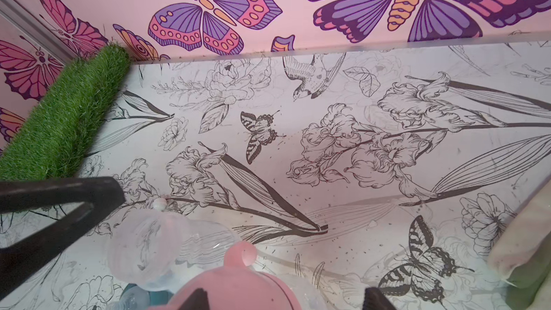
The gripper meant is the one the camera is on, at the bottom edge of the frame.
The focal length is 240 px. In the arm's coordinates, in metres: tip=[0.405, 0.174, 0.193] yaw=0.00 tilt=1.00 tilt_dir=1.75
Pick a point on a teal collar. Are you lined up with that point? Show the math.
Teal collar: at (136, 305)
Where the gripper would land if lowered vertically: (333, 308)
Error right in the image: about -0.222 m
Error up in the image: about 0.001 m
Image right, in the arm's axes = (cos(yaw), sin(yaw)) = (cos(0.00), sin(0.00)) = (1.000, 0.000)
Image up, in the arm's axes = (-sin(yaw), cos(yaw)) = (0.000, 1.000)
Move = error right * image right + error up * image up = -0.222 * (1.000, 0.000) + 0.001 * (0.000, 1.000) = (-0.222, 0.001) m
Goal = tip + move = (0.405, 0.174) + (-0.222, 0.001) = (0.183, 0.175) m
Length of the move = sqrt((-0.222)^2 + 0.001^2) = 0.222 m
Lined up (within 0.02 m)? 0.222 >= 0.02, so no
